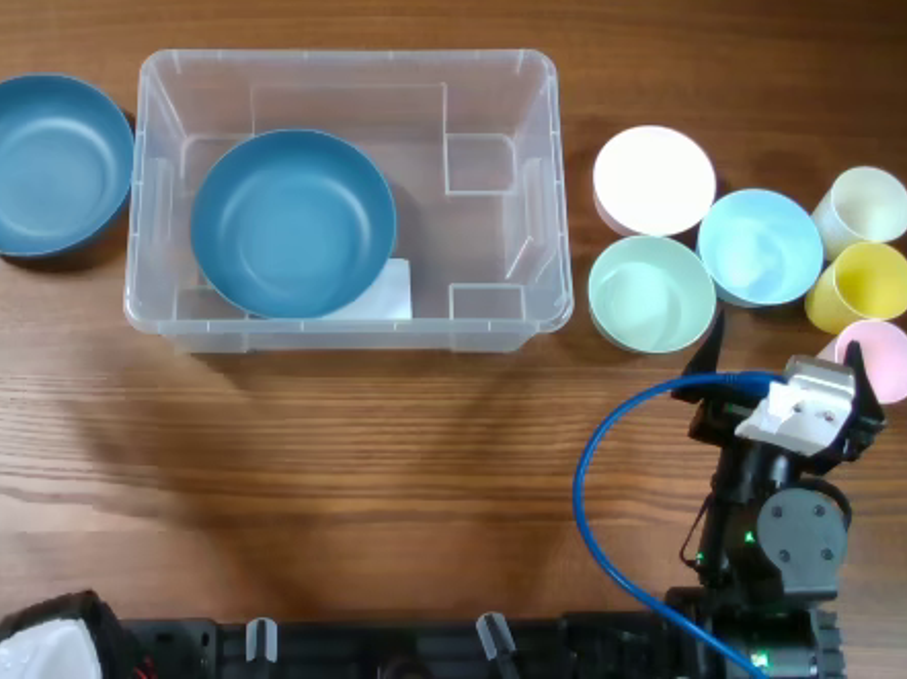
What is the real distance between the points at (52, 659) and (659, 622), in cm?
44.2
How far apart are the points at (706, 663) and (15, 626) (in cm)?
48.5
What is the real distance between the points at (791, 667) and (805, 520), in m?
0.111
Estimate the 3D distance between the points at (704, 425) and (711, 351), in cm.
5.6
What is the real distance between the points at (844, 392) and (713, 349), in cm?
10.9
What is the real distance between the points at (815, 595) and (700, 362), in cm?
19.1
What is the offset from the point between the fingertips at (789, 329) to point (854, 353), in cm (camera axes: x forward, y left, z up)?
-2.7, -3.7, -1.8
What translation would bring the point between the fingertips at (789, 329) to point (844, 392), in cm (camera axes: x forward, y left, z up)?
-1.5, -3.6, -4.9
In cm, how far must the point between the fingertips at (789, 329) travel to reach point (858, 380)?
6.6
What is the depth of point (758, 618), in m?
0.647
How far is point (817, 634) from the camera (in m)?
0.637
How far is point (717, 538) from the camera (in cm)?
66.1
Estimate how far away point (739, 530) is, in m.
0.608
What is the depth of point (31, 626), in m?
0.668
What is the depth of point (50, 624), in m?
0.669
